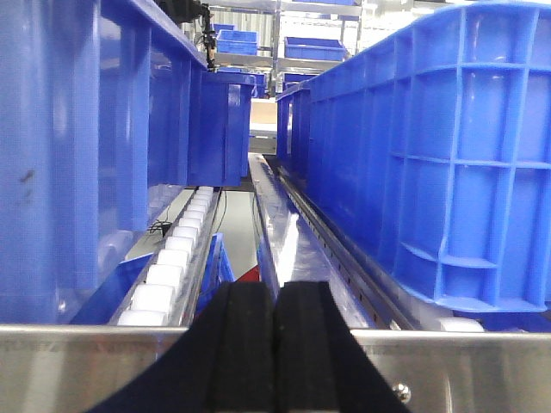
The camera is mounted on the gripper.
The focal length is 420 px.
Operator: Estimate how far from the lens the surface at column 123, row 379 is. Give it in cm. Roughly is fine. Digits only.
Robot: 17
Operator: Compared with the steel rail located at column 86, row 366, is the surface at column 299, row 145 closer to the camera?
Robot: No
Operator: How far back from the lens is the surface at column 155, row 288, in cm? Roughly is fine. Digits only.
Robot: 28
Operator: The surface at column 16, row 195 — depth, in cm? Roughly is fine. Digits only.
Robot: 18
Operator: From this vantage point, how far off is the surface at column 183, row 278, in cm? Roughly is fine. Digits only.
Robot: 31
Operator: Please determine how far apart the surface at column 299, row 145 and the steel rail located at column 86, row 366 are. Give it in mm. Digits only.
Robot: 565
